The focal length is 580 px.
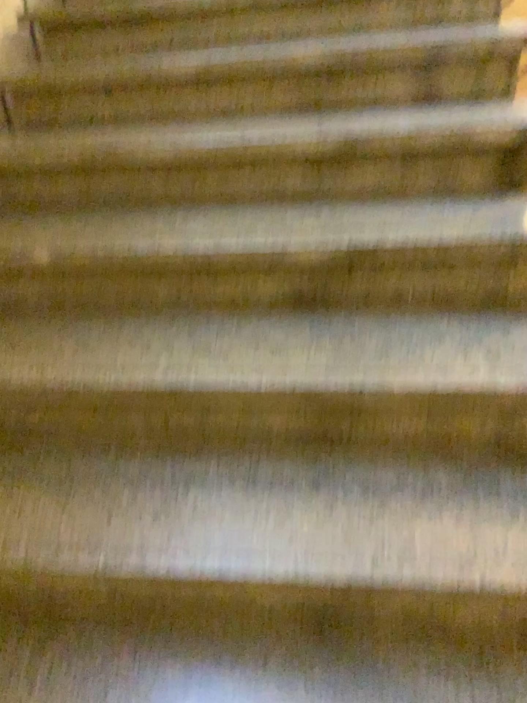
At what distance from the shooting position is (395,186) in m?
1.48

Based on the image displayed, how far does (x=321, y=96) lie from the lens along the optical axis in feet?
5.66

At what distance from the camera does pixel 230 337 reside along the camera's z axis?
132 centimetres

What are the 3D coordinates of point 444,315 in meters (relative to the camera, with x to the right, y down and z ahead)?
(0.42, -0.06, 1.33)

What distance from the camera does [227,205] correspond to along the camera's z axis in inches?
61.9

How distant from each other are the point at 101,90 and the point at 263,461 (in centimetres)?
130

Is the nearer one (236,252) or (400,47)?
(236,252)

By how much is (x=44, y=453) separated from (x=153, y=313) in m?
0.42

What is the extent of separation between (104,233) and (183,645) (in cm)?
98

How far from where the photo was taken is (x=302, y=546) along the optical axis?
3.28 ft

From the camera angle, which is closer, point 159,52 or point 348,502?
point 348,502

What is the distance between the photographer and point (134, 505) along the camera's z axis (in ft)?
3.66

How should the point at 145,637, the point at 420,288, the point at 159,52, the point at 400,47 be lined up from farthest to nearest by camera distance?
1. the point at 159,52
2. the point at 400,47
3. the point at 420,288
4. the point at 145,637

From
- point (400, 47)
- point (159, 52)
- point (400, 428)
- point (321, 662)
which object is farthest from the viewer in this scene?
point (159, 52)

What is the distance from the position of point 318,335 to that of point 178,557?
56 centimetres

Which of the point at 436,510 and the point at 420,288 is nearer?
the point at 436,510

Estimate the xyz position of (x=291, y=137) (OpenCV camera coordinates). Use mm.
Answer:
(77, -555, 1565)

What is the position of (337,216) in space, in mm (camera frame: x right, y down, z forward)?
(187, -316, 1448)

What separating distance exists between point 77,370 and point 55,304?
33 cm

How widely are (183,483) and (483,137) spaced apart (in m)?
1.06

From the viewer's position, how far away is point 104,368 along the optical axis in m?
1.24

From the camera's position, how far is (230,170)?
154 centimetres

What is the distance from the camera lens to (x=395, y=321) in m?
1.33
